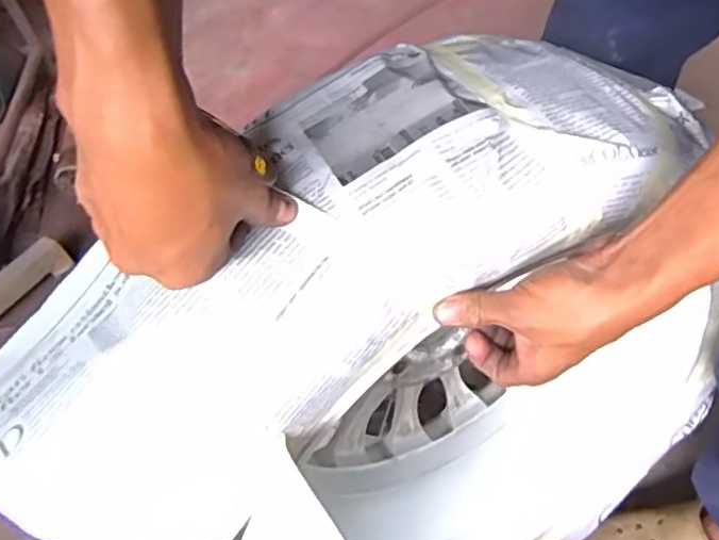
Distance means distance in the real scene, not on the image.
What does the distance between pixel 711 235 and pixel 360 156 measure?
0.633ft

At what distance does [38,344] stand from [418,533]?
1.391 feet

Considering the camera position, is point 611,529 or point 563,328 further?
point 611,529

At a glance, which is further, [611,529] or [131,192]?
[611,529]

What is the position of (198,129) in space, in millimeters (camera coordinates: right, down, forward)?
(-61, -58, 263)

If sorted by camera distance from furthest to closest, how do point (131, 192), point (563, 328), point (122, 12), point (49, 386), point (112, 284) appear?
point (112, 284) → point (49, 386) → point (563, 328) → point (131, 192) → point (122, 12)

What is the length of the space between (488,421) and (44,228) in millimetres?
1068

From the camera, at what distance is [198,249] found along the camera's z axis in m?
0.293

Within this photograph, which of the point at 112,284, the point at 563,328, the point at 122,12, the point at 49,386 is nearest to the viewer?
the point at 122,12

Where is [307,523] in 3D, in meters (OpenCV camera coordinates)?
(-0.020, 0.119, 0.340)

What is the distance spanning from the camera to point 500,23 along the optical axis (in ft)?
5.105

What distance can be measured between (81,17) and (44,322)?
26.2 cm

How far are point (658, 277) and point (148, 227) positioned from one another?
22.6 cm

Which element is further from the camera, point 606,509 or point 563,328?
point 606,509

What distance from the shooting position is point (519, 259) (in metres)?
0.354

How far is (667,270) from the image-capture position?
0.281m

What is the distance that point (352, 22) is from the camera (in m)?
1.731

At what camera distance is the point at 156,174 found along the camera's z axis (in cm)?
25.8

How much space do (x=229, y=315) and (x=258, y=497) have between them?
9.0cm

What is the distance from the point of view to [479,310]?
0.342m

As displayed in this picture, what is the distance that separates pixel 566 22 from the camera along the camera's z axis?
1.800ft

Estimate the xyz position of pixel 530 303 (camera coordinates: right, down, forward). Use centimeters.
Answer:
(8.8, 1.5, 31.4)

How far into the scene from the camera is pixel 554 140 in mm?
350
